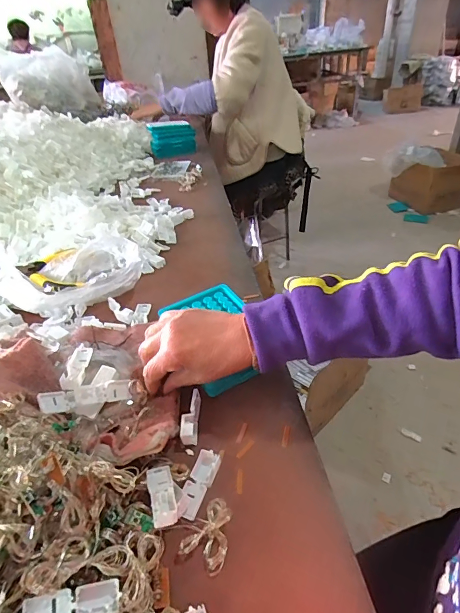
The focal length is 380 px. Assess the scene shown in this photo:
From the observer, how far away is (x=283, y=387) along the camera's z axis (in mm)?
403

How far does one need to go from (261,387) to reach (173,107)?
1.28 meters

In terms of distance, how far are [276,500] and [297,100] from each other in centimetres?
169.1

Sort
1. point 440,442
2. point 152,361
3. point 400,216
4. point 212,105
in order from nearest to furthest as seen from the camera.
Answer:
1. point 152,361
2. point 440,442
3. point 212,105
4. point 400,216

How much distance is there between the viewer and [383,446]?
3.771 ft

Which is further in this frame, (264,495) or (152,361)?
(152,361)

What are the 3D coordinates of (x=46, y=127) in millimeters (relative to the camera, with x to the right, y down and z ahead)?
(-528, -515, 1099)

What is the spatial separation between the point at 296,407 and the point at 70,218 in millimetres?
554

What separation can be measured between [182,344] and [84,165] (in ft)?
2.89

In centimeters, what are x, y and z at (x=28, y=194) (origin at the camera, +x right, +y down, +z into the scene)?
(-44.8, -25.0, 84.8)

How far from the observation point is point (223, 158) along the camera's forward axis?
1609mm

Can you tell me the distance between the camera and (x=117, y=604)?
245 millimetres

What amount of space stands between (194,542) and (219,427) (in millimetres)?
106

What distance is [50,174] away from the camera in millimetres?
930

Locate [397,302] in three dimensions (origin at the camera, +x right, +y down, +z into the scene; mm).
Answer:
(141, -3, 321)

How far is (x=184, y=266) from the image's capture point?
2.129 ft

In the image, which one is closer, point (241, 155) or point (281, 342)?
point (281, 342)

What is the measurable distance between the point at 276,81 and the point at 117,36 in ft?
3.18

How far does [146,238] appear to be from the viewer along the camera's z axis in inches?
26.79

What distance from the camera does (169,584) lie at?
0.27 m

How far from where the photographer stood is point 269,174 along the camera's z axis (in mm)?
1772

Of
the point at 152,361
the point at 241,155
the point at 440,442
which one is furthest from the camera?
the point at 241,155

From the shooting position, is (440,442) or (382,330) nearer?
(382,330)
